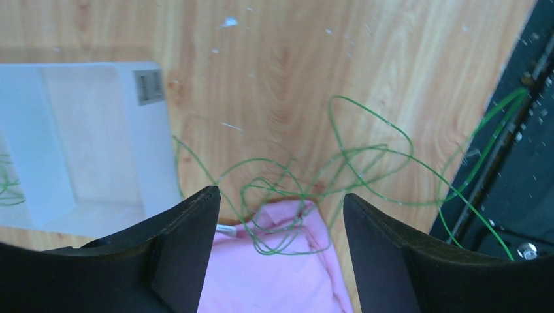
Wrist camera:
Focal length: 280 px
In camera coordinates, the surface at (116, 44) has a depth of 27.3 centimeters.
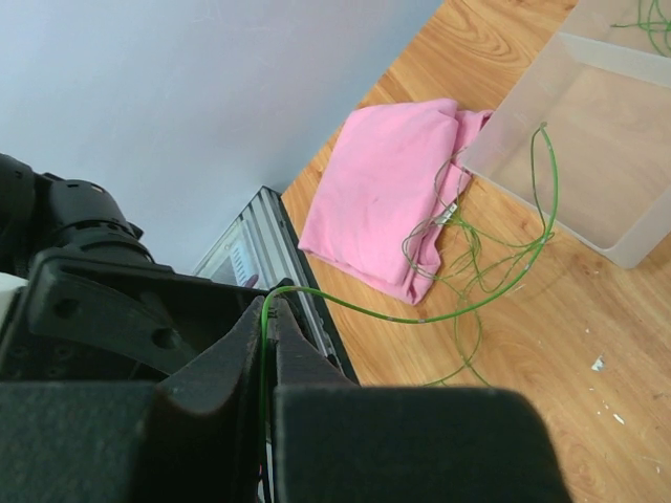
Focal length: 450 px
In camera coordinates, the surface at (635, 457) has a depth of 36.0 centimeters.
